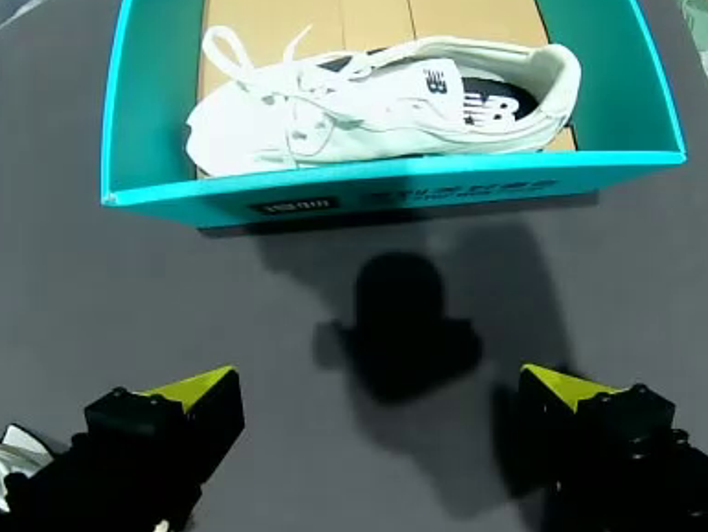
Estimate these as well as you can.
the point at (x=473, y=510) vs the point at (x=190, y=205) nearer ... The point at (x=190, y=205).
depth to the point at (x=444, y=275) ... 32.2 cm.
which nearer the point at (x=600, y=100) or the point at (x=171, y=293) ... The point at (x=600, y=100).
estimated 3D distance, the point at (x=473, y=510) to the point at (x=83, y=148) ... 54.7 cm.
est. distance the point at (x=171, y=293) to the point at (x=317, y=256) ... 13.9 cm.
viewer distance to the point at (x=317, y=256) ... 32.4 cm.
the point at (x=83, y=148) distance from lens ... 33.1 cm.
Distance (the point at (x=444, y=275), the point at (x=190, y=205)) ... 20.8 cm.
